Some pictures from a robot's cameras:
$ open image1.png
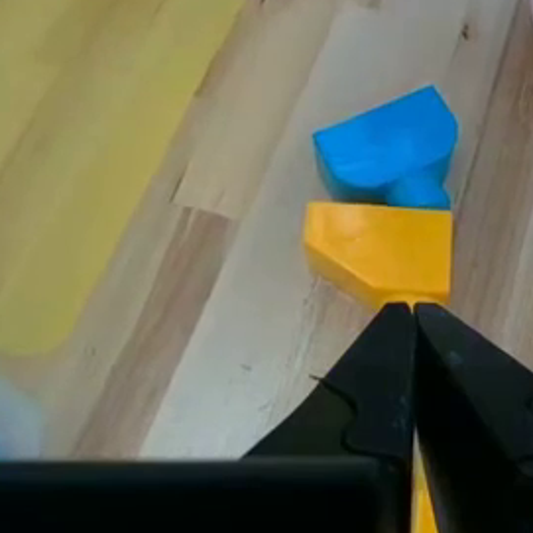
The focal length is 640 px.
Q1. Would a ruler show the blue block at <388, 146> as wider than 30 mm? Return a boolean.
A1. True

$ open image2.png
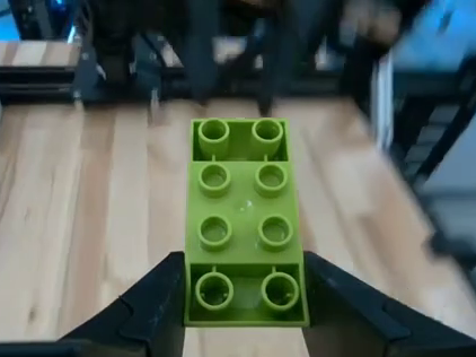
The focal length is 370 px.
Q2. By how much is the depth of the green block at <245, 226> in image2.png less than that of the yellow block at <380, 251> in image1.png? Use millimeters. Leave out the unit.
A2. 165

